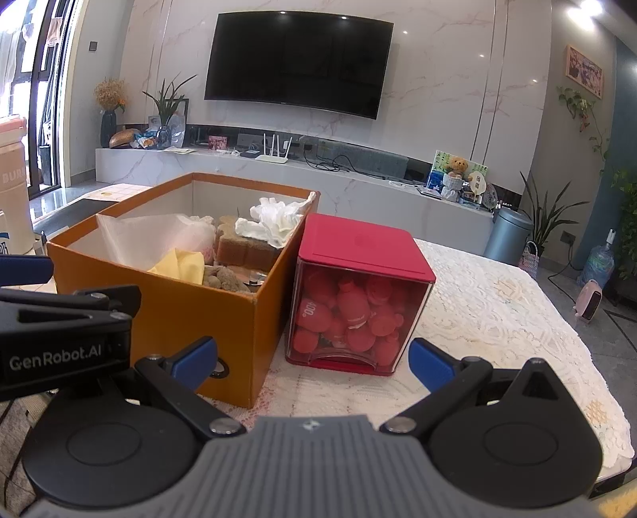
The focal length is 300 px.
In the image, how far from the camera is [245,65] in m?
1.60

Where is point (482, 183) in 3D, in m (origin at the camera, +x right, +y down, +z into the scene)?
(1.122, -0.563, 1.702)

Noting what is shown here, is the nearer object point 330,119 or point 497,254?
point 497,254

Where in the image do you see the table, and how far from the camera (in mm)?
[498, 303], 452 mm

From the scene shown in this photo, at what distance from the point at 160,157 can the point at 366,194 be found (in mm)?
1458

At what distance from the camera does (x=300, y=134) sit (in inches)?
73.29

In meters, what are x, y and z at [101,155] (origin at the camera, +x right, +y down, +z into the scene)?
(-1.766, -0.936, 1.900)

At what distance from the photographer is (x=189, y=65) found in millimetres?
1703

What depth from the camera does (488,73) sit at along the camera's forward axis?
1401 millimetres

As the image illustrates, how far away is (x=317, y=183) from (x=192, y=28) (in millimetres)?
1587

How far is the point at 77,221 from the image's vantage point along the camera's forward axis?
17.46 inches

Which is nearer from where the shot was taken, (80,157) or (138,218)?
(138,218)

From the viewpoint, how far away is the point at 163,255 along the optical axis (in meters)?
0.30

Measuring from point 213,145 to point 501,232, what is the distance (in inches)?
79.10

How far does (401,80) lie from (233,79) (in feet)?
3.60

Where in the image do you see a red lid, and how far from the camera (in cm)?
[366,247], 26.5 cm

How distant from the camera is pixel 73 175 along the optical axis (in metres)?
1.86

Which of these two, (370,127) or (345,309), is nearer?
(345,309)

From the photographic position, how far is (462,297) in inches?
17.71
